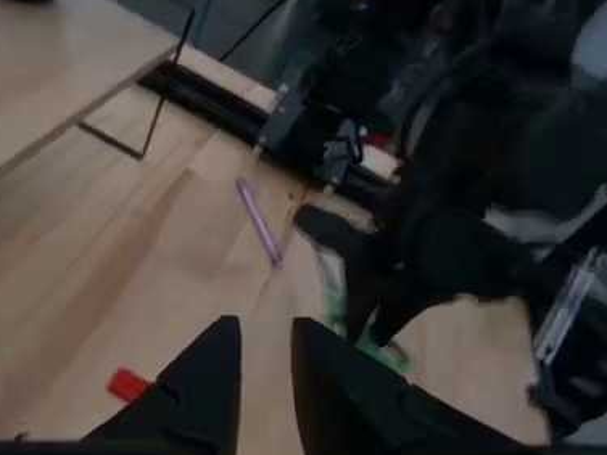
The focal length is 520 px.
- Distance from the surface at [218, 296] to the surface at [305, 164], in millimeters?
- ~280 mm
- If you measured straight from the surface at [543, 383] to the surface at [545, 65] with a ruler, what would you get, in millimeters?
- ~415 mm
- Is the surface at [545, 65] nearer the camera than the surface at [390, 89], or is it the reverse?
- The surface at [545, 65]
- the surface at [355, 106] further than 1000 mm from cam
- No
- Looking at this photo, is the surface at [305, 164] or the surface at [218, 296] farther from where the picture was taken?
- The surface at [305, 164]
- Tell me how far into the scene the surface at [598, 253] sits, measured from the camera. Answer in millimeters.
- ~718 mm
- Compute the depth of the surface at [543, 383] in camera coordinates. Answer in millimeters.
- ~650 mm
- how far between the surface at [598, 253] and the surface at [390, 89]
Answer in millimeters.
- ~345 mm
